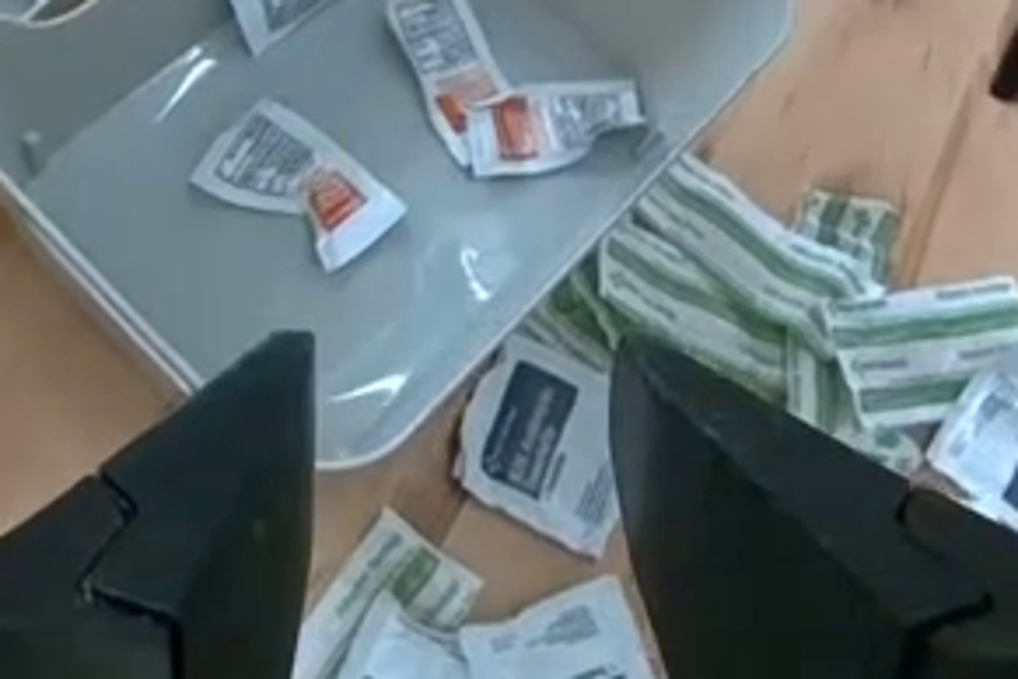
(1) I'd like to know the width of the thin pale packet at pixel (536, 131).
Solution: 3 cm
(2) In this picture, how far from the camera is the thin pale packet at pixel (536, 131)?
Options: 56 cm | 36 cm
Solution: 36 cm
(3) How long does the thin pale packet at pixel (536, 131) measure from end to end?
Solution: 6 cm
